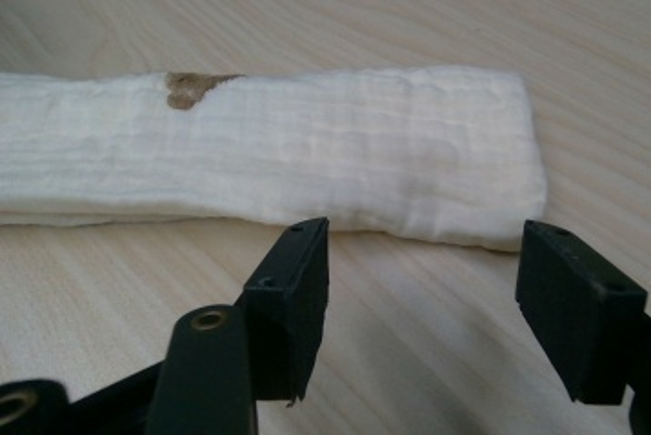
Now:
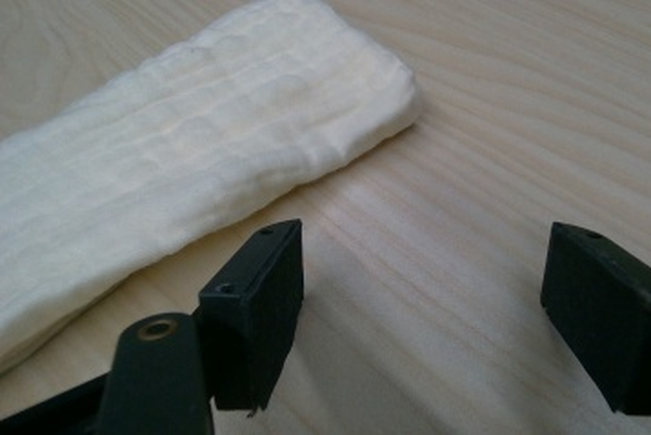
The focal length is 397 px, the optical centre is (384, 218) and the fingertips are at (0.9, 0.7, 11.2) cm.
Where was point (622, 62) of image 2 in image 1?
[632, 99]
